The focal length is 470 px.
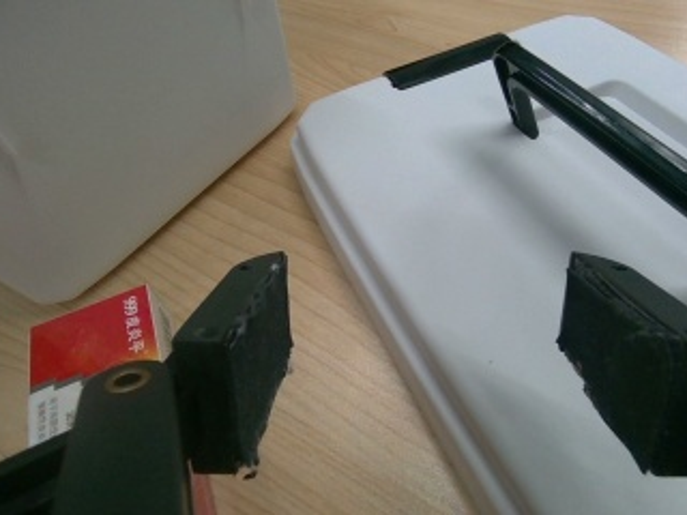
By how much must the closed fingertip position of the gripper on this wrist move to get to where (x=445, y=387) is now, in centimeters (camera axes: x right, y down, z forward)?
(1.1, 2.9, 2.2)

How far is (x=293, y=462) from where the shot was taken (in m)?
0.15

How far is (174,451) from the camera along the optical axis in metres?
0.06

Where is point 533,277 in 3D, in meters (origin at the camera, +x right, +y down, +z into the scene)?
(0.060, 0.006, 0.143)

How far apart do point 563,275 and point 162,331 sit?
134 mm

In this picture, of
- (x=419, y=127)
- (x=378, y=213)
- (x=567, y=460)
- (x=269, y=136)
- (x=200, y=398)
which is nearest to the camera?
(x=200, y=398)

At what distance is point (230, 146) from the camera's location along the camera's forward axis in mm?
222

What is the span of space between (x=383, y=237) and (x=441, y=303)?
33 millimetres

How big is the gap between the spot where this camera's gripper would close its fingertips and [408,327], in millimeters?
38

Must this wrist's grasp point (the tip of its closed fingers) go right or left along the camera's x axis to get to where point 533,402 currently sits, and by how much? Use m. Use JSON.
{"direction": "right", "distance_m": 0.032}

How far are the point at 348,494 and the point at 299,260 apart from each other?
0.09 metres

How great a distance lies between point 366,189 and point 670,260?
10.6 cm

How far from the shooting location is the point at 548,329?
0.13 meters

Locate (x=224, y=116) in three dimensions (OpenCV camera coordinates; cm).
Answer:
(-5.2, -6.2, 21.1)

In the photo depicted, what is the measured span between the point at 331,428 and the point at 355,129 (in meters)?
0.12

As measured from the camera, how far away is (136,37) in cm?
16.4

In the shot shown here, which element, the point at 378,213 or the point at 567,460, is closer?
the point at 567,460

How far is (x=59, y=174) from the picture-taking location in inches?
6.44

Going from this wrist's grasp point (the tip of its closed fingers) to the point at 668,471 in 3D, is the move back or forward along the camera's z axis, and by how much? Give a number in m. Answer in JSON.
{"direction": "back", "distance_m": 0.043}

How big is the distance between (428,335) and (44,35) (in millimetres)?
142

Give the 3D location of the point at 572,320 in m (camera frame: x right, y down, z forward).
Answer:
(0.047, 0.013, 0.092)

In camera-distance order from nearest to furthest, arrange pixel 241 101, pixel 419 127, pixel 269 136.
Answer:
pixel 419 127, pixel 241 101, pixel 269 136

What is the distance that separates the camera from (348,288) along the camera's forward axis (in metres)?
0.18

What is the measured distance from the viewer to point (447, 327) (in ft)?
0.45

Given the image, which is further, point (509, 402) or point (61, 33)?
point (61, 33)

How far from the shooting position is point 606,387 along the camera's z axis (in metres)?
0.08

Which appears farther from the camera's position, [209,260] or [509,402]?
[209,260]
